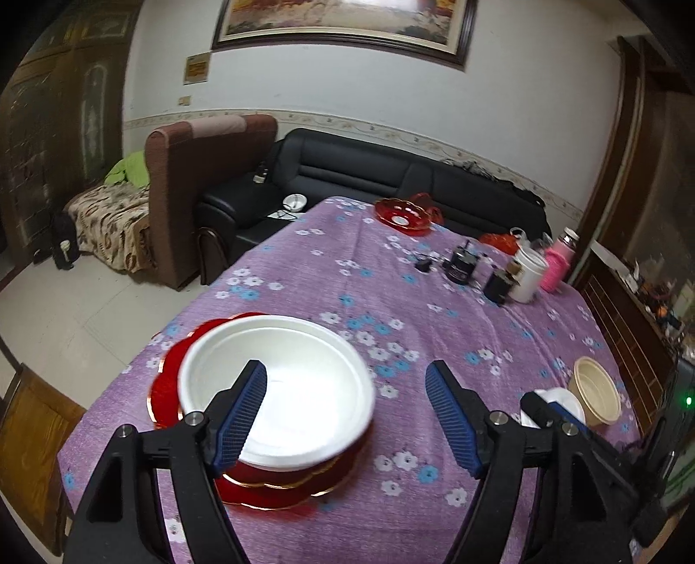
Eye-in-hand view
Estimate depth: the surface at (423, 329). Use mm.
393
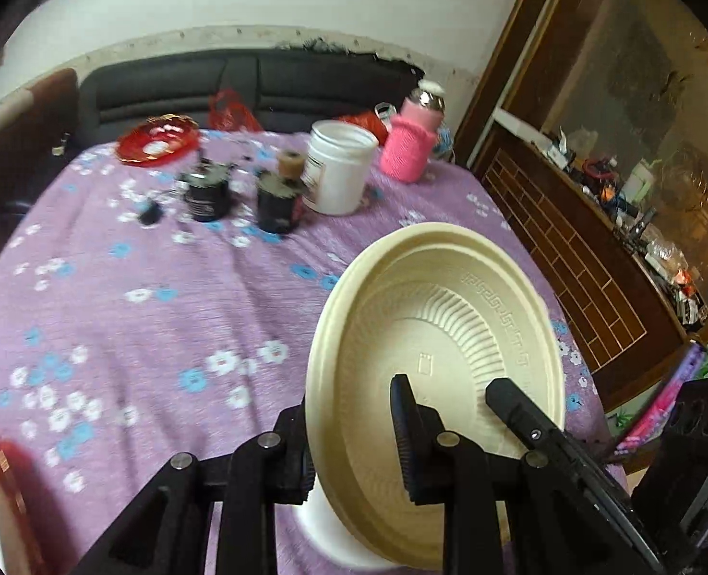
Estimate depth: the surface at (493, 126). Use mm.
1168
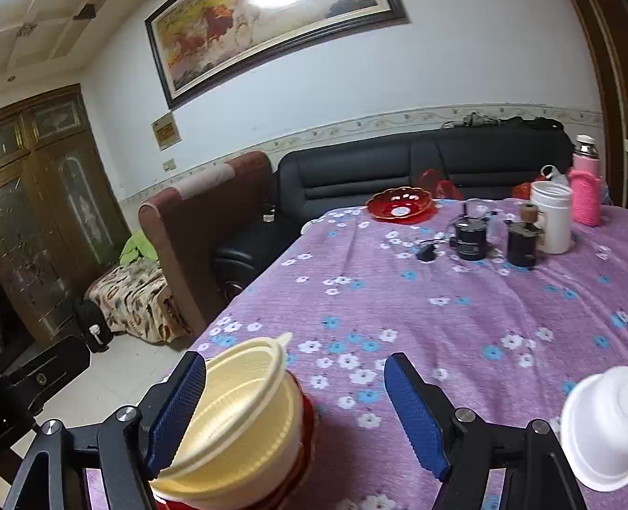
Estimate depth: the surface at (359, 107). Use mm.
1591
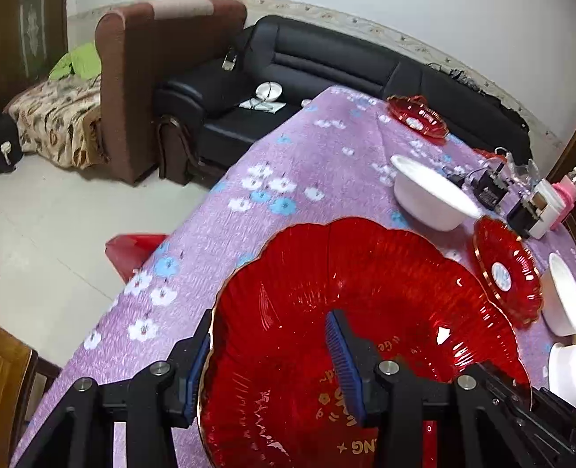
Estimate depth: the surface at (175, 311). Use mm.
170
